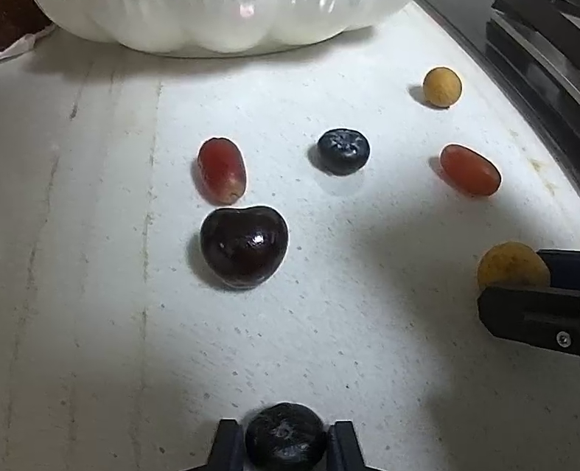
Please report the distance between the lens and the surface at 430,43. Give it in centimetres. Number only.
29.4
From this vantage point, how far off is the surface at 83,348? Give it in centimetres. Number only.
13.7
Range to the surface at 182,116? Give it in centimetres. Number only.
22.0
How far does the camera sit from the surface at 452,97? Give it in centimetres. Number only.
22.8
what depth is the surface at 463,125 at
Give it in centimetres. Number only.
22.6
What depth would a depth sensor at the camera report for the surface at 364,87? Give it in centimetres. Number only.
24.3
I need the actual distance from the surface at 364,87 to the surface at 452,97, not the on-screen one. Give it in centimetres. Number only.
4.8
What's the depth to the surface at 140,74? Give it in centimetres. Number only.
25.0
